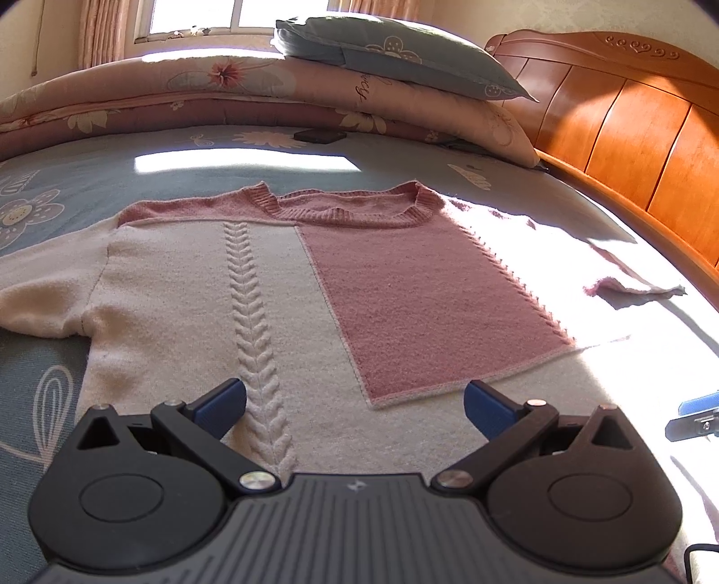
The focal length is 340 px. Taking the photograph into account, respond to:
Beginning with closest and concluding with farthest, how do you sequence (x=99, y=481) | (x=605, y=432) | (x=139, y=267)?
(x=99, y=481), (x=605, y=432), (x=139, y=267)

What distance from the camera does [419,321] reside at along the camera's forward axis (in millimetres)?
220

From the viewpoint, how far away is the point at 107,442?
2.81 inches

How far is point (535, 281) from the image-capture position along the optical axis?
0.292 meters

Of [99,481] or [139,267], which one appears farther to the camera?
[139,267]

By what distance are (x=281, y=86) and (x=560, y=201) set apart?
2.291 ft

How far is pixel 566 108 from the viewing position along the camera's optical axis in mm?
834

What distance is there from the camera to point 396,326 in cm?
21.3

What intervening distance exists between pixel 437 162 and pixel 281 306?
0.550 metres

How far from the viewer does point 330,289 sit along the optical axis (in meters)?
0.233

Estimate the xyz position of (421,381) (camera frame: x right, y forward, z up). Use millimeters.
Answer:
(36, 179, -43)

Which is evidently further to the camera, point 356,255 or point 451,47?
point 451,47

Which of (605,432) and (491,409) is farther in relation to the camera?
(491,409)

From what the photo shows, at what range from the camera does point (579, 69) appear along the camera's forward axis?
2.516 ft

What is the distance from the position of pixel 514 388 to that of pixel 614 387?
0.100 meters

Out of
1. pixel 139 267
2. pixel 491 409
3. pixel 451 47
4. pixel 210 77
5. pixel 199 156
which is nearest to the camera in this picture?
pixel 491 409

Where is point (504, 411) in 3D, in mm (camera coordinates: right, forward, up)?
(52, 104, -37)

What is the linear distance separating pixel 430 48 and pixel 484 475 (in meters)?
0.915

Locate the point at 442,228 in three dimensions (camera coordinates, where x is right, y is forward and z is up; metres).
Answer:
(0.092, 0.344, 0.080)

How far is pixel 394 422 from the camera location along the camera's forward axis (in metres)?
0.156

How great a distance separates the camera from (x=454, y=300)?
24.5cm

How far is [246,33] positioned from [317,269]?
2376mm

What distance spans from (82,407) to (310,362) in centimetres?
12.6
